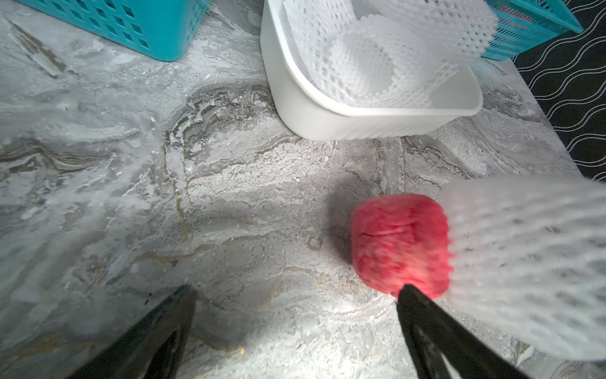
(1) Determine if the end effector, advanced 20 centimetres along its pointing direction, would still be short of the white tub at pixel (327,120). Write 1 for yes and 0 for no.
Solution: 0
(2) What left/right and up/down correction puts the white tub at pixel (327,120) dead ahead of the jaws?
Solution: 2.3 centimetres to the right / 5.1 centimetres up
